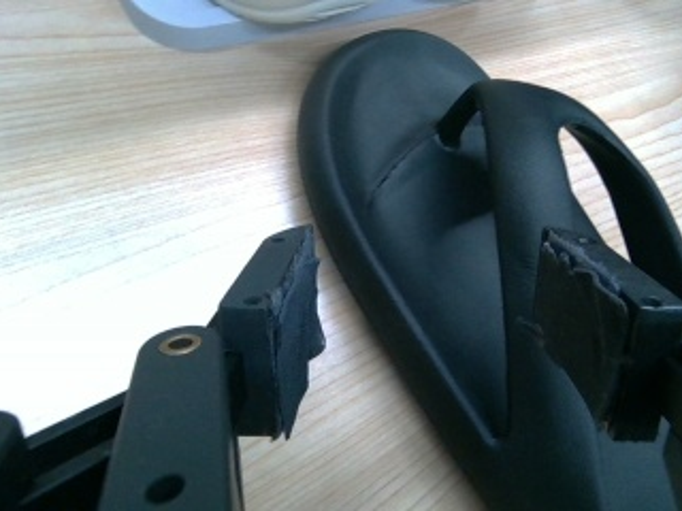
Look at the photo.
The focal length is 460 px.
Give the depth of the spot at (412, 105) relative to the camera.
19.4 cm

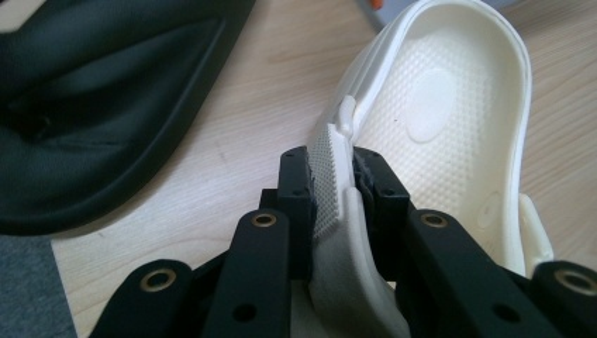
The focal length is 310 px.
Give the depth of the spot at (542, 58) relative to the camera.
26.6 cm

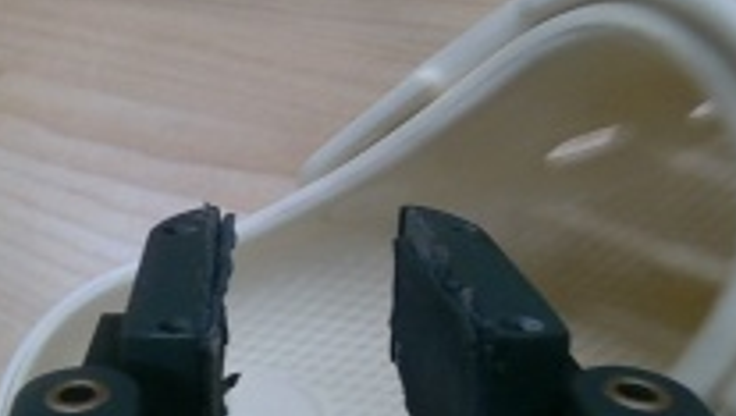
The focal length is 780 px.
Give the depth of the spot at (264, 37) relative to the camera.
26.2 cm

